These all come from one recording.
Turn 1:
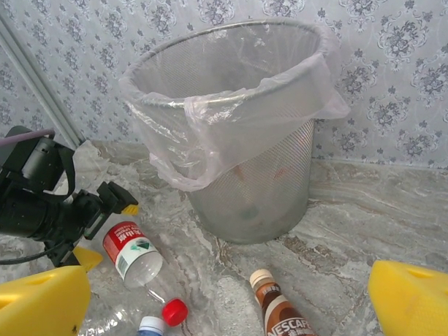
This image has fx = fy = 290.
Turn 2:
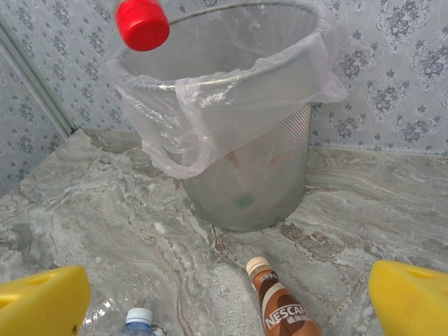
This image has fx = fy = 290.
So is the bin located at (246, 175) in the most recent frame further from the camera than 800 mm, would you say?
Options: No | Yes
No

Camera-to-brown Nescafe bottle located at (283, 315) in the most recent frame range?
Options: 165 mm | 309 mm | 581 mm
309 mm

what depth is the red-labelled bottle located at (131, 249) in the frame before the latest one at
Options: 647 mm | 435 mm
435 mm

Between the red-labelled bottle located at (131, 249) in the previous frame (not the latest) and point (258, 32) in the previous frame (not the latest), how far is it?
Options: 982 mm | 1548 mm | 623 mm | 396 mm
396 mm

